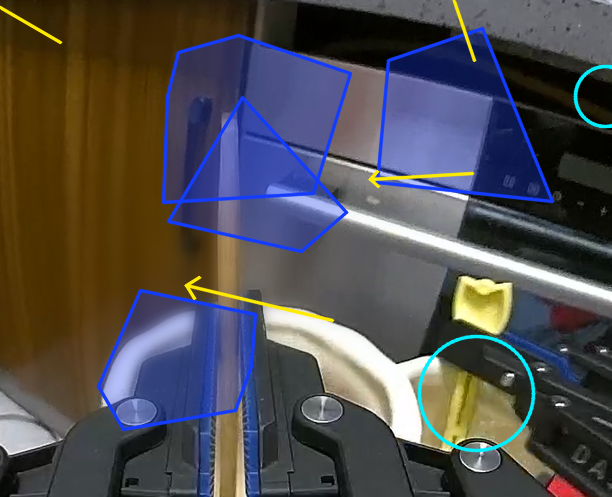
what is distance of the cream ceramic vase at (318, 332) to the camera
16.1 cm.
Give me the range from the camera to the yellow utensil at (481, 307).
21.4 cm.
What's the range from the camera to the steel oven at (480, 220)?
38.0 cm.
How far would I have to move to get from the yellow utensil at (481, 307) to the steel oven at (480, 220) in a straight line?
18.2 cm.
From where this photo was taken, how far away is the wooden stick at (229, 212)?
15.9 cm.
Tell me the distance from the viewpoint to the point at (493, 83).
41.0 cm.
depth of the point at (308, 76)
38.8 cm.
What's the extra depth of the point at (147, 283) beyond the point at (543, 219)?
18.1 cm.
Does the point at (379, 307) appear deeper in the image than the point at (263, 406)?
Yes.
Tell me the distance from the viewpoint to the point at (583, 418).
12.7 cm.
